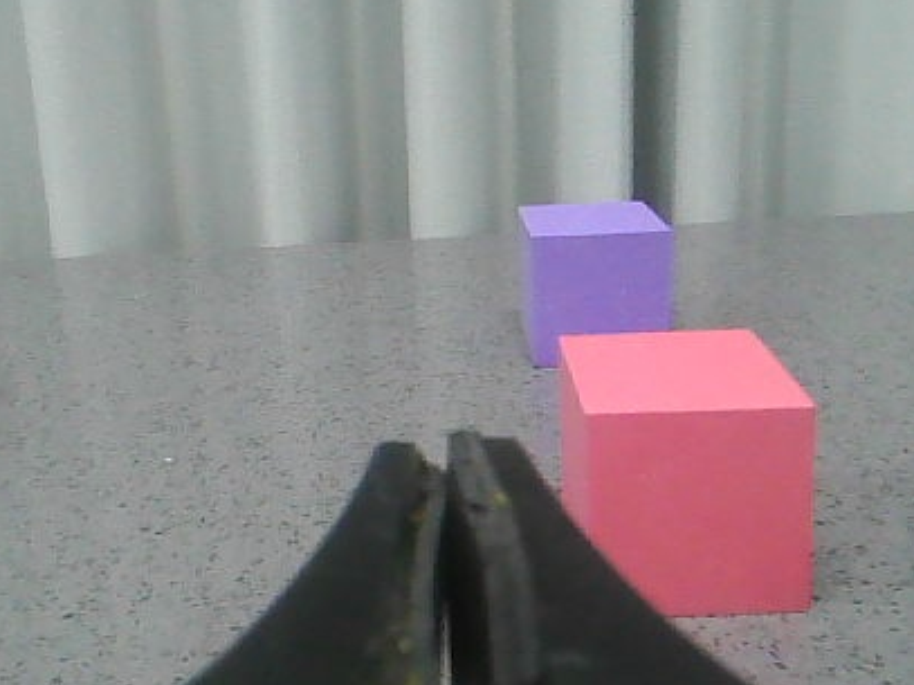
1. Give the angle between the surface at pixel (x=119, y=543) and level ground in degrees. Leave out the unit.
0
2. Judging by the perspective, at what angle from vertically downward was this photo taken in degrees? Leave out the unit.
70
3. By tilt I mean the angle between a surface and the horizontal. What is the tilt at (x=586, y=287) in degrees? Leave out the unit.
88
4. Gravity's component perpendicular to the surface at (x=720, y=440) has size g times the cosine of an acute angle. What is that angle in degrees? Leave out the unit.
89
